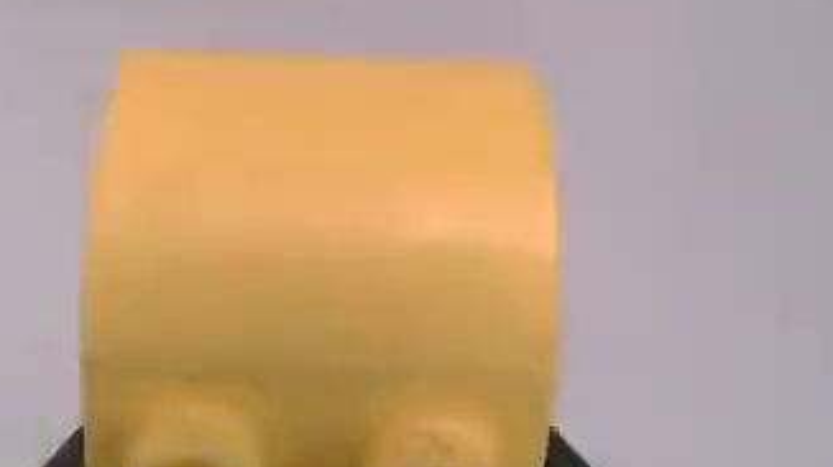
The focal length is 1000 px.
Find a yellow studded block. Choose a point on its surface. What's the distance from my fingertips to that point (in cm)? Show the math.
Where the fingertips would meet: pixel (310, 460), depth: about 9.5 cm
Yellow studded block: pixel (320, 269), depth: about 6.5 cm
Forward = object depth - fingertip depth = 6.5 - 9.5 = -3.0 cm
Right of the fingertips: about 0.0 cm
Down from the fingertips: about -2.3 cm
Total distance = sqrt(forward^2 + right^2 + down^2) = sqrt((-3.0)^2 + 0.0^2 + (-2.3)^2) = 3.8 cm
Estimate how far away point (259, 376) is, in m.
0.066
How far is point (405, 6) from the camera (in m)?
0.326
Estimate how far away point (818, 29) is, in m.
0.332
